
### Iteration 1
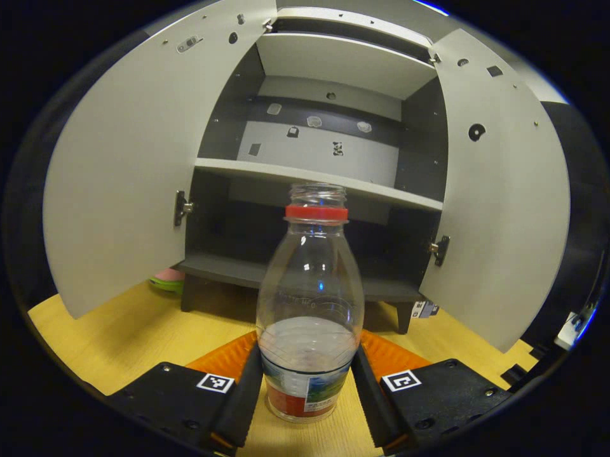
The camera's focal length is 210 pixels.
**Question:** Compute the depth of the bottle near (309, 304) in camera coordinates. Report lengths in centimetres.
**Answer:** 8.2 cm.


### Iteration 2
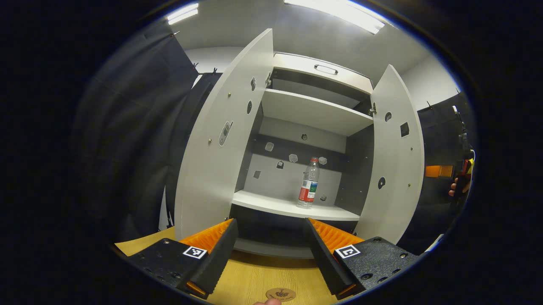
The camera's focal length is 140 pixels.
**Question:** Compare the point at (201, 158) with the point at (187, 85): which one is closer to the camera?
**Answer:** The point at (201, 158).


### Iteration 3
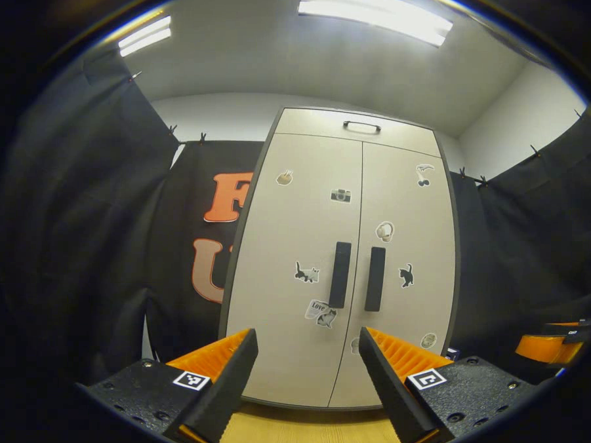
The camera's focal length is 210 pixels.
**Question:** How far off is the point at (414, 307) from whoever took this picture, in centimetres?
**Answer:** 36.9 cm.

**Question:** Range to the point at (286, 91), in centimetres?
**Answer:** 157.8 cm.

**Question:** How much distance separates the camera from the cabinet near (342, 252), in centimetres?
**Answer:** 39.7 cm.

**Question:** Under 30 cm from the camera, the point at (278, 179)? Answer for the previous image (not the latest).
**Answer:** No.

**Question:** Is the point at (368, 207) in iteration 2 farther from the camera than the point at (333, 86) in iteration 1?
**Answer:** No.

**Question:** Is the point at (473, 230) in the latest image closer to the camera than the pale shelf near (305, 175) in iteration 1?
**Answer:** No.

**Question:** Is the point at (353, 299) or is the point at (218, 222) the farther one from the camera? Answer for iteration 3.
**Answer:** The point at (218, 222).

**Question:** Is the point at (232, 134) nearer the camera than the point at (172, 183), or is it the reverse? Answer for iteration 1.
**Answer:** The point at (172, 183).

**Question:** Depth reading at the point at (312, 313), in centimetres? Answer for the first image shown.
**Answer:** 8.2 cm.

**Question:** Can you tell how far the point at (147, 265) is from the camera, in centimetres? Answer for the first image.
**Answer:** 21.3 cm.

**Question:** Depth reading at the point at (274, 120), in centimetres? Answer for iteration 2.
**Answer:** 70.6 cm.

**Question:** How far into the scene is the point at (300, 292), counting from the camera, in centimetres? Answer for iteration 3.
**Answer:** 40.7 cm.

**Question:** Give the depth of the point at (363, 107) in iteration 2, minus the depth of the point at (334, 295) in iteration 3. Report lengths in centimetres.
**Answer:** 11.2 cm.

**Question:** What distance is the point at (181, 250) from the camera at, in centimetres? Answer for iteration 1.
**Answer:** 30.8 cm.

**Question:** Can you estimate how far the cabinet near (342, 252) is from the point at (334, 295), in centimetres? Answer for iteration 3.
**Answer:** 9.7 cm.

